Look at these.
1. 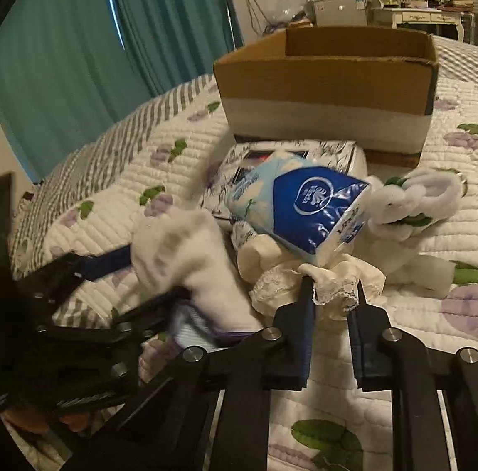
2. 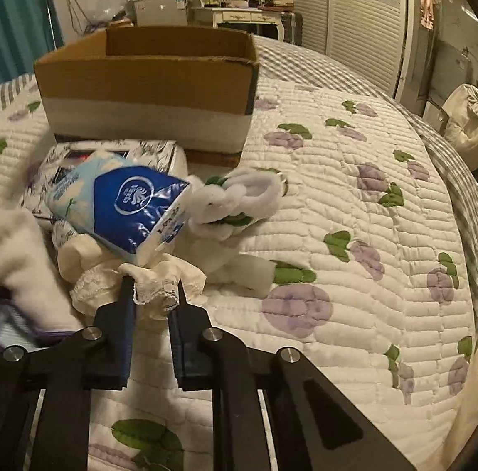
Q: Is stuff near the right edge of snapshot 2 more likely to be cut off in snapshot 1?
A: Yes
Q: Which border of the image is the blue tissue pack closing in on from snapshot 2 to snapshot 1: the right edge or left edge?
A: Right edge
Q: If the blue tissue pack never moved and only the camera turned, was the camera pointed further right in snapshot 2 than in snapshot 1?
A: Yes
